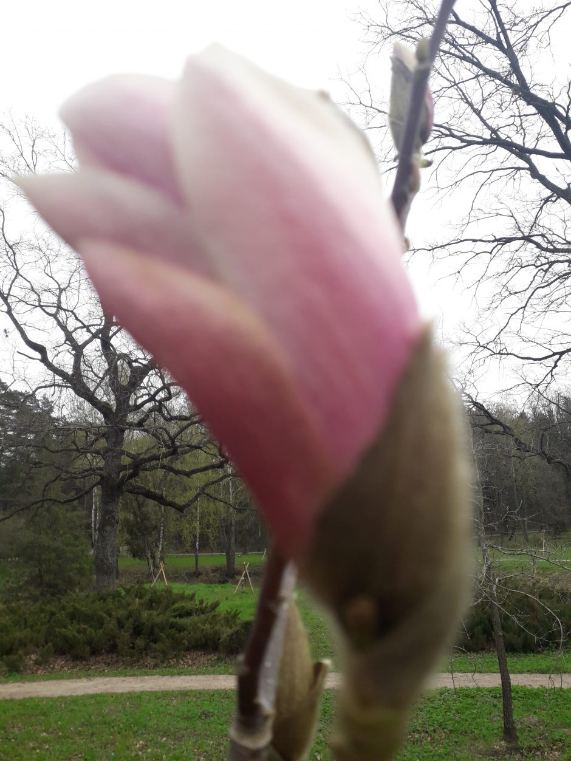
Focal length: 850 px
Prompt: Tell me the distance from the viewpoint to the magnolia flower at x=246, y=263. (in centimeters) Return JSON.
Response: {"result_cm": 13.3}

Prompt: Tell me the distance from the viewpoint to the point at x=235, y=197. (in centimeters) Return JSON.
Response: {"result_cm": 13.3}

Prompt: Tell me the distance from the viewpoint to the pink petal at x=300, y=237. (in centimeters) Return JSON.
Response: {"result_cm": 13.3}

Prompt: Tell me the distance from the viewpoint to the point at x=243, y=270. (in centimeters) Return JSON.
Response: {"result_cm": 13.3}

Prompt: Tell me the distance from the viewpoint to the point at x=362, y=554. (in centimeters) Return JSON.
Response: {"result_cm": 13.3}

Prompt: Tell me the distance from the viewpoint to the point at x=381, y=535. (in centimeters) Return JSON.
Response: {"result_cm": 13.3}

